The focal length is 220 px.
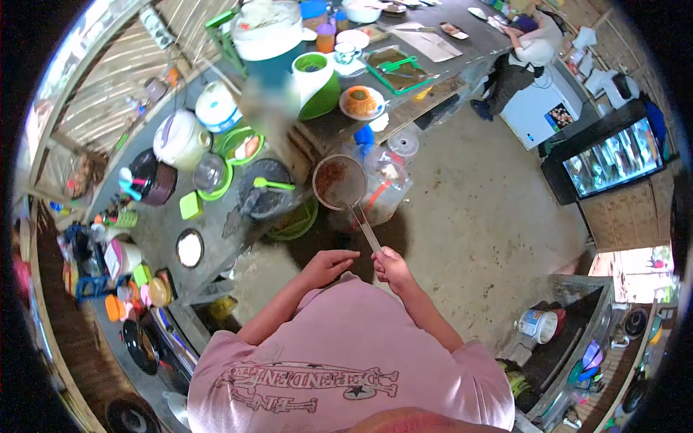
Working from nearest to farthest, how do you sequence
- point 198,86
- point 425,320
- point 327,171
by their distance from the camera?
point 425,320 < point 327,171 < point 198,86

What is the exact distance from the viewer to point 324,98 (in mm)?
617

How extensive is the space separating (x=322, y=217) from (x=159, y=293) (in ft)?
3.83

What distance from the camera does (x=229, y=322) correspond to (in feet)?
4.53

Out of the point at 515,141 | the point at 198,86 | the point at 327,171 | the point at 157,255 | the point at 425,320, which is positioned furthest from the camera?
the point at 515,141

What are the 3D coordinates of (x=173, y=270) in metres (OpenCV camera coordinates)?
(-0.903, 0.235, 0.848)

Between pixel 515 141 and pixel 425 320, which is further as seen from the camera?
pixel 515 141

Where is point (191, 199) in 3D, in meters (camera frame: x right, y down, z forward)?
(-0.753, -0.122, 0.853)

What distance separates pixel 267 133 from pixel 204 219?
51.7 cm

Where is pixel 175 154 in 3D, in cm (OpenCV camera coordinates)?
(-78.5, -31.7, 73.2)

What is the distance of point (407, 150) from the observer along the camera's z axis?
1427 mm

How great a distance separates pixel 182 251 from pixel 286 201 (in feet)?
1.98

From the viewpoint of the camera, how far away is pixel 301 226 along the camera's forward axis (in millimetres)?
1318

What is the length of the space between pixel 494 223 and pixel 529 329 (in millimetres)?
1126

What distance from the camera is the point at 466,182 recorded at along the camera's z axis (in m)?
1.73

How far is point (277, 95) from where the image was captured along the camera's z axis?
28.12 inches

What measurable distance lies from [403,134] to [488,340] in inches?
76.75

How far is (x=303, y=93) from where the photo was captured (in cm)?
63.3

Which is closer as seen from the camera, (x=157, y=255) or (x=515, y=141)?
(x=157, y=255)

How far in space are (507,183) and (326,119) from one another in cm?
198.8

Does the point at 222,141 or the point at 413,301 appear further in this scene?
the point at 222,141

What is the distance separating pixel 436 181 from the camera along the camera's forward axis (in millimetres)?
1692

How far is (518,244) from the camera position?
170.9 centimetres
